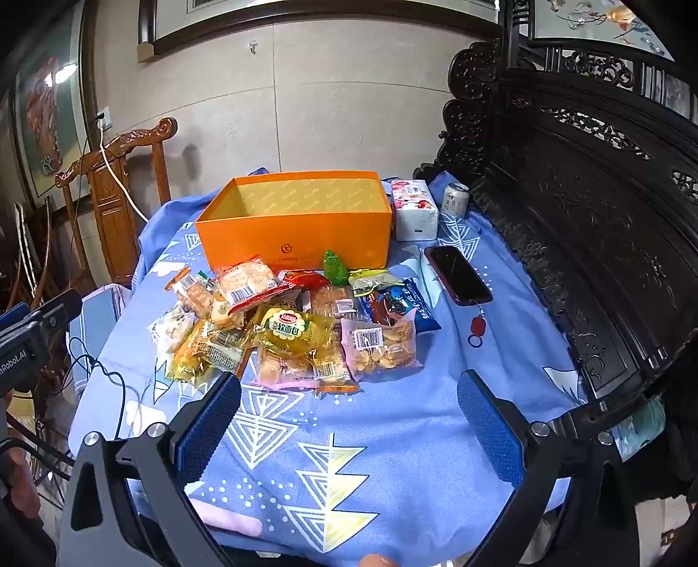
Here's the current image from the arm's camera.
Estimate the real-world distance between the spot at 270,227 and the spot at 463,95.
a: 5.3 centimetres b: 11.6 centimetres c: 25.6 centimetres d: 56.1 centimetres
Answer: d
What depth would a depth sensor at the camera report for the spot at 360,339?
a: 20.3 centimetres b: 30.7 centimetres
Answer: b
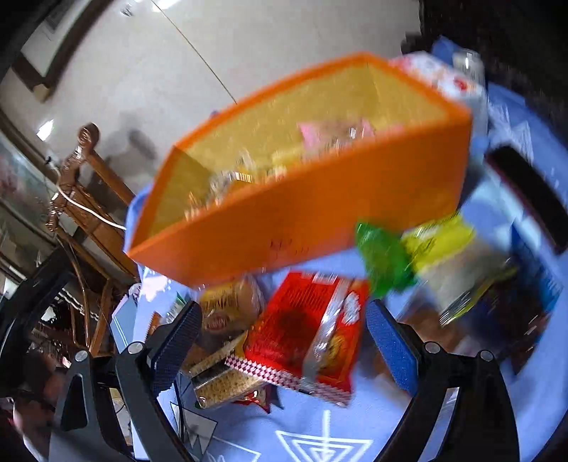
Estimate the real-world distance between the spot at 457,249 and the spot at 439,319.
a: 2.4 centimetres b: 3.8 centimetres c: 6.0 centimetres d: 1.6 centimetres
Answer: c
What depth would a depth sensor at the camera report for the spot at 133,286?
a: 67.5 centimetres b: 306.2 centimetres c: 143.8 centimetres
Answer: a
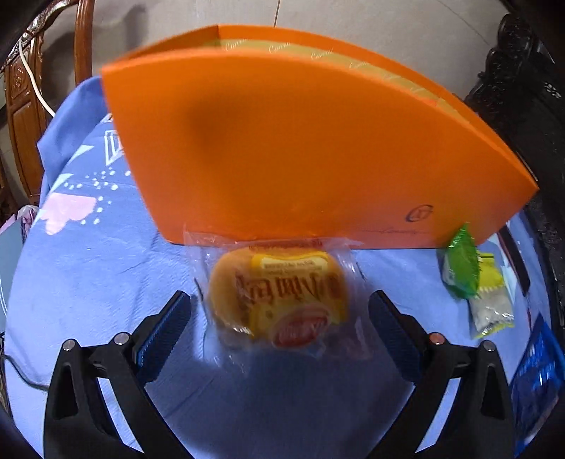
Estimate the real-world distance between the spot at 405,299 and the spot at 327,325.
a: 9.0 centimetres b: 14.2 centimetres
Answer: a
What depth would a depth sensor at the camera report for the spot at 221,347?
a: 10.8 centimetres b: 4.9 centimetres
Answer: a
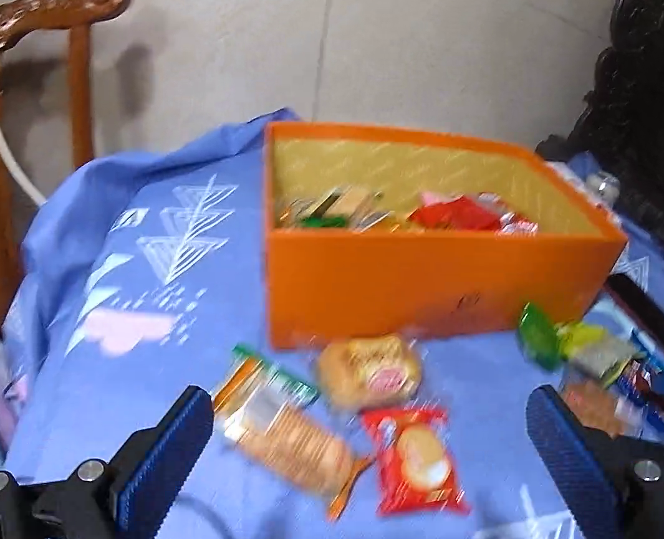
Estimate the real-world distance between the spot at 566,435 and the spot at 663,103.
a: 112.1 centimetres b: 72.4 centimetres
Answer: b
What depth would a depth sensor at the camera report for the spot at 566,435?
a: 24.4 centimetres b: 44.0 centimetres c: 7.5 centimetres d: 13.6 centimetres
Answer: c
